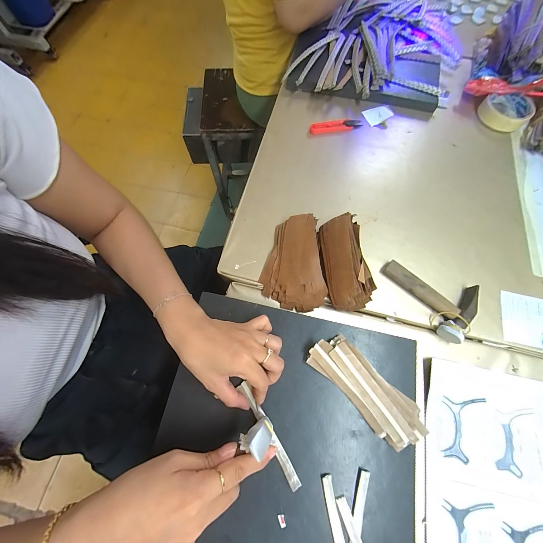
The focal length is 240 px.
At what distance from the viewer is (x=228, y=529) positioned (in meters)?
0.253

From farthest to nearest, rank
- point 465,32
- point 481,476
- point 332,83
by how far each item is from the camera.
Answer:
1. point 465,32
2. point 332,83
3. point 481,476

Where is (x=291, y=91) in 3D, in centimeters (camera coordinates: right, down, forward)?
(4.1, -37.7, 49.3)

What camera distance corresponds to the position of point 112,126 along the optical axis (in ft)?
4.775

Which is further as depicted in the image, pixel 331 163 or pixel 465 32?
pixel 465 32

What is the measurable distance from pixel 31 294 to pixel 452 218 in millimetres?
550

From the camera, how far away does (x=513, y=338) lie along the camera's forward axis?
13.22 inches

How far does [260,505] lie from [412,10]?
92.7cm

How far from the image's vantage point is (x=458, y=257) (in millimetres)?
378

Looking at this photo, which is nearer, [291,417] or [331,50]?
[291,417]

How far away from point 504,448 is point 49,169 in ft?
1.899

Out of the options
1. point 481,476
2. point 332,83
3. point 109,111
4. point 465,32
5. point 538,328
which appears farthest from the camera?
point 109,111

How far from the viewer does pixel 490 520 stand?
0.890 feet

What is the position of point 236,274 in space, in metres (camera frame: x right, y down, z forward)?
(-0.055, 0.004, 0.365)

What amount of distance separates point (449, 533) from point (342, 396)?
18.3cm

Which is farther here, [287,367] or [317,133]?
[317,133]

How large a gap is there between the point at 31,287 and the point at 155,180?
1471 millimetres

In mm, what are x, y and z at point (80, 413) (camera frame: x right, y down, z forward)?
(-269, 200, 332)

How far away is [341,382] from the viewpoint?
293mm

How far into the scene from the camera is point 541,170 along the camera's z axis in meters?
0.432

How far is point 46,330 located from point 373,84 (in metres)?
0.628

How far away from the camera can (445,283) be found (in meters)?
0.364

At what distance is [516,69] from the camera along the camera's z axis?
1.480 feet
